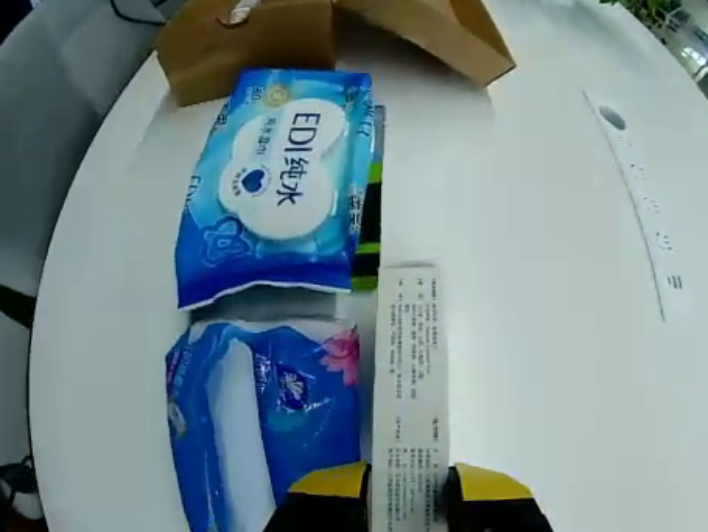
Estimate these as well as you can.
Question: distance from camera to the surface at (618, 388)?
a) 7 in
b) 2 in
c) 4 in
Answer: a

Question: How much depth separates the surface at (517, 406) from the surface at (335, 137)? I need it in inches. No need to be exact.
Answer: 1 in.

Question: What's the depth to the surface at (140, 293)?
a) 5 in
b) 8 in
c) 2 in
d) 3 in
Answer: b

Question: the surface at (674, 409) further than 3.2 in from cam
a) No
b) Yes
Answer: b

Question: Estimate the camera's range to the surface at (508, 367).
a) 7 in
b) 12 in
Answer: a

Question: What's the depth of the surface at (279, 53) in this frame?
a) 1 in
b) 2 in
c) 5 in
d) 9 in
Answer: d

